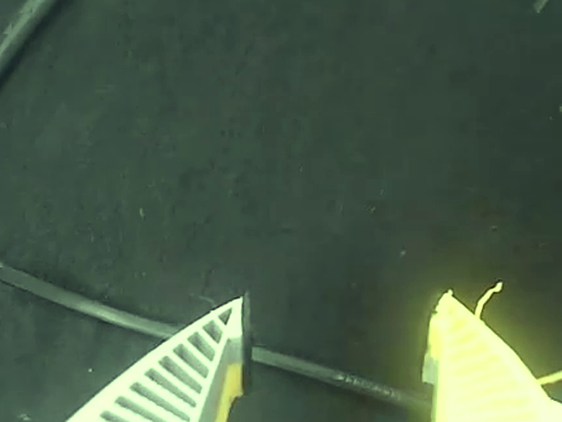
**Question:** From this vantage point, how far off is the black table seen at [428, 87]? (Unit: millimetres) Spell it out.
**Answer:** Two hundred one millimetres

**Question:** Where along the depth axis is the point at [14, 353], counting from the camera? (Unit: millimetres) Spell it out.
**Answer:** One hundred sixty-eight millimetres

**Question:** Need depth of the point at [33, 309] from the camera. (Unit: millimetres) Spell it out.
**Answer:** One hundred seventy-one millimetres

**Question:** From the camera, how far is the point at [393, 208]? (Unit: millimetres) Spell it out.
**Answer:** One hundred eighty-eight millimetres

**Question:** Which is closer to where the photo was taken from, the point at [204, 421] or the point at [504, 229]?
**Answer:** The point at [204, 421]

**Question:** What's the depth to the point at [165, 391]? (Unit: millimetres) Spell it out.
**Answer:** Ninety-seven millimetres

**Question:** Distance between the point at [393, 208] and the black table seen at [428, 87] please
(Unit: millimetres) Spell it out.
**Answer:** Forty-five millimetres

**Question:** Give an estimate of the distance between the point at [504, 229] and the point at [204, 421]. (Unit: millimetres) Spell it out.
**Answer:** One hundred thirty millimetres

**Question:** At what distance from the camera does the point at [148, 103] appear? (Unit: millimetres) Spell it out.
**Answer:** One hundred ninety-one millimetres

